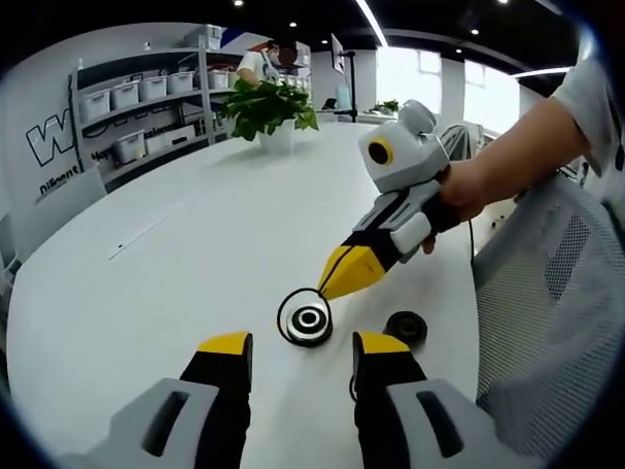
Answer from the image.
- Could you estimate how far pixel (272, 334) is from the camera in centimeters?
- 19.5 cm.
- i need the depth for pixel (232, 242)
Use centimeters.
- 32.0 cm.
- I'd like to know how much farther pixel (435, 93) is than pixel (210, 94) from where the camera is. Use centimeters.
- 167.1 cm.
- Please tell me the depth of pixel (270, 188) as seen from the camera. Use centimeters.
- 49.3 cm.
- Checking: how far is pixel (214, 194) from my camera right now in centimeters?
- 48.5 cm.
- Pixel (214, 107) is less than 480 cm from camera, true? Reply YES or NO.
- YES.
